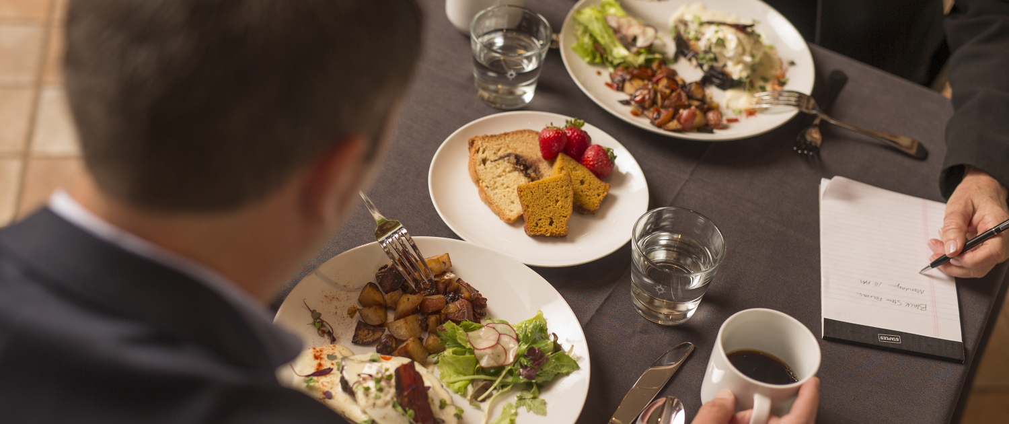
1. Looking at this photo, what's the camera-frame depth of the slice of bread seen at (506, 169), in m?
0.640
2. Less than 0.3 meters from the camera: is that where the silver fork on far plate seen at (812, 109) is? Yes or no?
No.
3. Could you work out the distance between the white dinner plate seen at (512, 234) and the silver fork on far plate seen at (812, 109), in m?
0.340
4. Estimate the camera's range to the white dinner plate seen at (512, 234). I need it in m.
0.603
